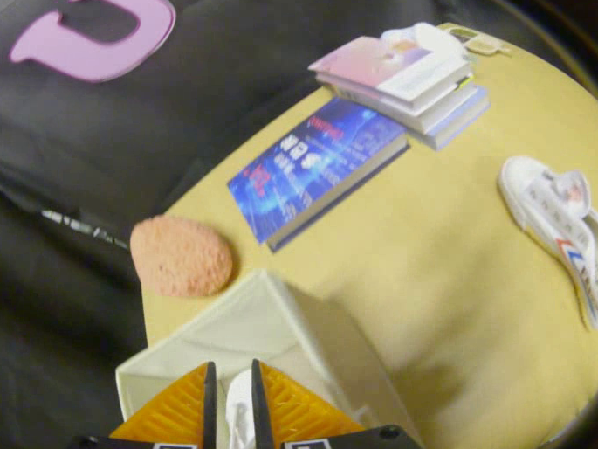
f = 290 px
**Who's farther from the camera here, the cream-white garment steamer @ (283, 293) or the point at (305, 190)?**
I can't find the cream-white garment steamer in this picture.

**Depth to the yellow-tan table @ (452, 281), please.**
27.0 cm

